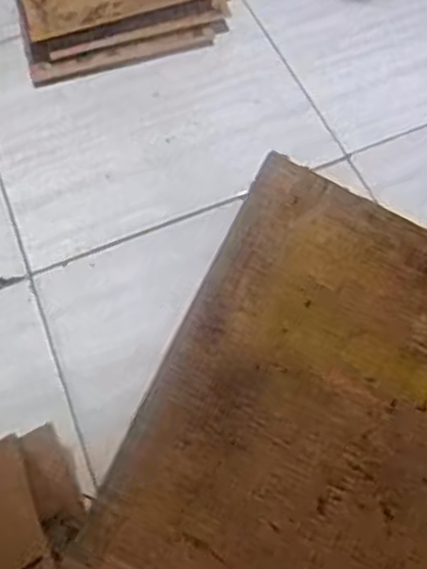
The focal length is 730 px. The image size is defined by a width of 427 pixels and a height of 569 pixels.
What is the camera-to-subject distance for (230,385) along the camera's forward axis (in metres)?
0.417

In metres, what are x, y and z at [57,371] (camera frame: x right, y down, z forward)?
(-0.162, 0.091, 0.776)

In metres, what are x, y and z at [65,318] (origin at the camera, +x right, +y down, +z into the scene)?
(-0.161, 0.037, 0.814)

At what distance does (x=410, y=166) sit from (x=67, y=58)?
0.474m

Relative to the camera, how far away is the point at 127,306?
828mm

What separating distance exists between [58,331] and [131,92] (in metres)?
0.352

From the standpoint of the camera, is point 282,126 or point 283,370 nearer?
point 283,370

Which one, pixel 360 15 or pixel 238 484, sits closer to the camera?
pixel 238 484

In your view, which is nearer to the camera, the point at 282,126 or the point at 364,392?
the point at 364,392

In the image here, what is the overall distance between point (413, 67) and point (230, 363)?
69.8cm

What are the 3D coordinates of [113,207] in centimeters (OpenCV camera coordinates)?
(-11.9, -9.3, 89.5)

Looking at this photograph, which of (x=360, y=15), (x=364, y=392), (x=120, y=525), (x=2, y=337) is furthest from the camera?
(x=360, y=15)

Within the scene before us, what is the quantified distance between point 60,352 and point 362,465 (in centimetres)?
45.8

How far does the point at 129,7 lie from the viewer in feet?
3.391

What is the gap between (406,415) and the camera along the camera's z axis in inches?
15.51

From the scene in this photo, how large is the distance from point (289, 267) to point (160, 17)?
713 millimetres

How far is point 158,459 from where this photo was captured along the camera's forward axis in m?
0.432

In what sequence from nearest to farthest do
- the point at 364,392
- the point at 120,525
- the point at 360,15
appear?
the point at 364,392 < the point at 120,525 < the point at 360,15

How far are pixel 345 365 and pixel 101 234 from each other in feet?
1.732

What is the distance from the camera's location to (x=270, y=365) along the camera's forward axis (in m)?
0.410

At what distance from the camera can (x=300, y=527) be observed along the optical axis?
41.3 centimetres

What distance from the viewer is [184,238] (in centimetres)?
86.8

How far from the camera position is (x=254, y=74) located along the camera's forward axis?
97.6 centimetres
